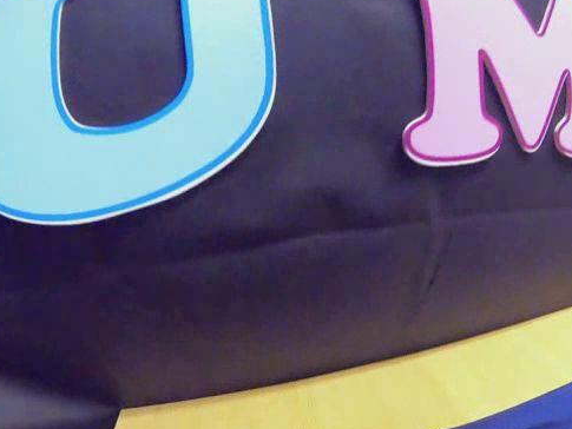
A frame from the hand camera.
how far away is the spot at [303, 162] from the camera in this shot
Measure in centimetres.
33.0
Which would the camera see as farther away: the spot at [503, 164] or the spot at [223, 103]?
spot at [503, 164]
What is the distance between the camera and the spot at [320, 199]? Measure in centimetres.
34.7
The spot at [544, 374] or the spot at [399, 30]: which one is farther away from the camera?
spot at [544, 374]
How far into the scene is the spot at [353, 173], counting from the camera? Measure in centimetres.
34.1
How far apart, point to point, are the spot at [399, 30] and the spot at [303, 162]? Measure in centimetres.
16.9
